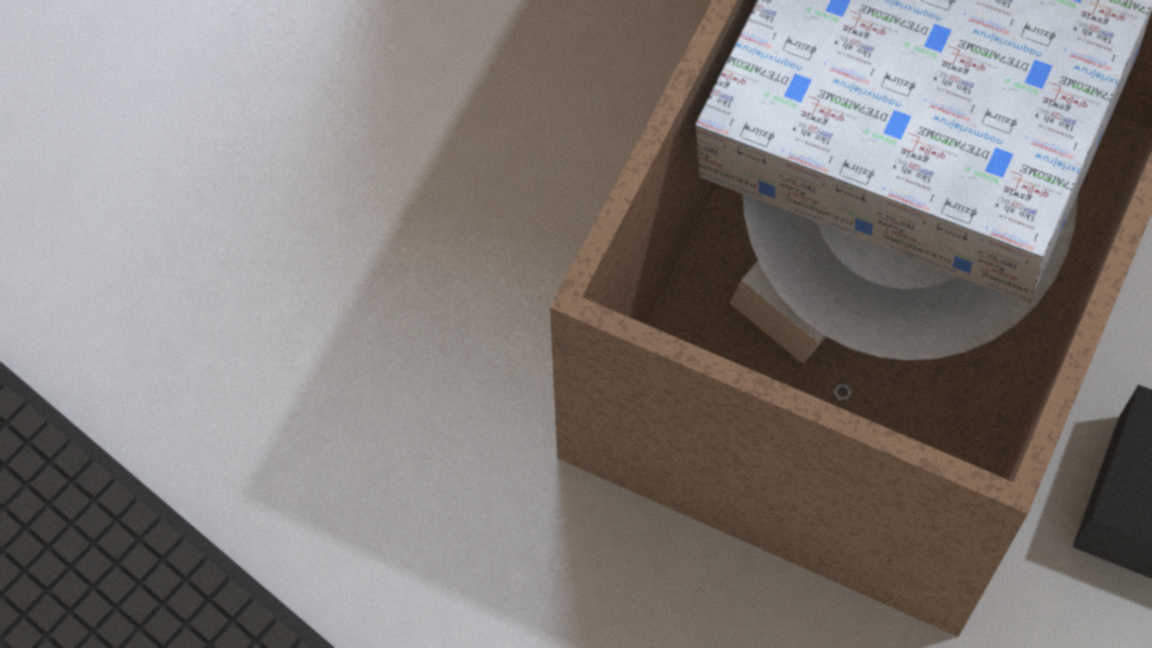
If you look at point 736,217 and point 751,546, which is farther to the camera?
point 736,217

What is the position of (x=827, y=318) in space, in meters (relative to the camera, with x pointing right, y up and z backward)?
(0.143, 0.003, -1.216)

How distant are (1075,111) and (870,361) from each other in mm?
245

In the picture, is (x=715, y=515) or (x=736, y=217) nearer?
(x=715, y=515)

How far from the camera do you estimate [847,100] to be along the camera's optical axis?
1.140 metres

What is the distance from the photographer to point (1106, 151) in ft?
4.502

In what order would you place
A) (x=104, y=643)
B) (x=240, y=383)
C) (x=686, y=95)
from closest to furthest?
(x=686, y=95) → (x=104, y=643) → (x=240, y=383)

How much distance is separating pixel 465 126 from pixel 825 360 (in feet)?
0.921

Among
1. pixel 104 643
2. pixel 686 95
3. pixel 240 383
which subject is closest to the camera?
pixel 686 95

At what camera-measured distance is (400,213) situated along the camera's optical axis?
1362 millimetres

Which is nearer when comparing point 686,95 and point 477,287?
point 686,95

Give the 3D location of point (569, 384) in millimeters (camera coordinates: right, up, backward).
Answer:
(-4, -33, -1176)

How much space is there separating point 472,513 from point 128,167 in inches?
12.88

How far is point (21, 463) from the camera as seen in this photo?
1277 mm

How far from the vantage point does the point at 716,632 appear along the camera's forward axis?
124.8cm

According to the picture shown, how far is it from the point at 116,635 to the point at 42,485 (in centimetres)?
10.6

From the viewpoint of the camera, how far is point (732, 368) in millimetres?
1077

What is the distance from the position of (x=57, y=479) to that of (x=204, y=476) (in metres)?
0.087

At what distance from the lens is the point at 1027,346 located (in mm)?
1317

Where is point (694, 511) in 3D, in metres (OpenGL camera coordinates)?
(0.070, -0.111, -1.264)

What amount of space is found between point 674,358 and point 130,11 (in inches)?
21.24

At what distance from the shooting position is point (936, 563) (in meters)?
1.159

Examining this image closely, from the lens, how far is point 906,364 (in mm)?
1313
